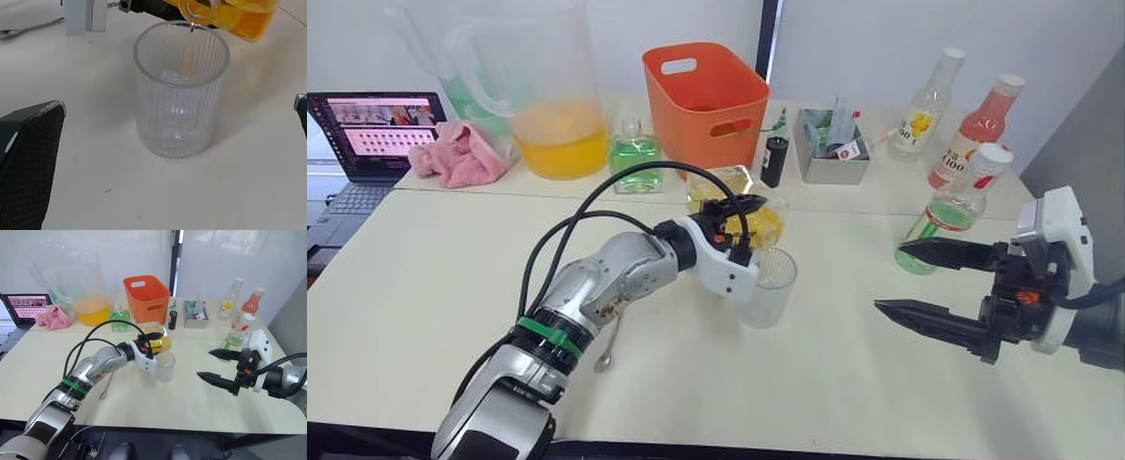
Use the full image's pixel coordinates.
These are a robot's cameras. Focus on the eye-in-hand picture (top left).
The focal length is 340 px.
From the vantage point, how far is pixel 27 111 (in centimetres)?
8.2

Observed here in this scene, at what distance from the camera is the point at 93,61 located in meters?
0.351

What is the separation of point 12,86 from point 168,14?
0.562ft

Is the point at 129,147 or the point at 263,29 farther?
the point at 129,147

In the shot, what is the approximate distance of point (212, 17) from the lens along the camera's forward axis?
23.5 cm

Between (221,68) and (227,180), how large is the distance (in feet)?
0.322

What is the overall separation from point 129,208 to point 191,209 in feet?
0.154

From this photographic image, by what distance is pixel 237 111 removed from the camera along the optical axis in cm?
31.8

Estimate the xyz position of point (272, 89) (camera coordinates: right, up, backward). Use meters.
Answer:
(0.116, 0.025, -0.334)

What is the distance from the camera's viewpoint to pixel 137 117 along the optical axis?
0.277m

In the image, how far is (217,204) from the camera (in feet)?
0.872

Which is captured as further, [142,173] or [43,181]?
[142,173]

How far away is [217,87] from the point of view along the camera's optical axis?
0.231 meters

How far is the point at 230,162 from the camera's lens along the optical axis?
0.943 feet

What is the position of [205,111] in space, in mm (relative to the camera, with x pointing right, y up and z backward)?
(37, 3, -246)
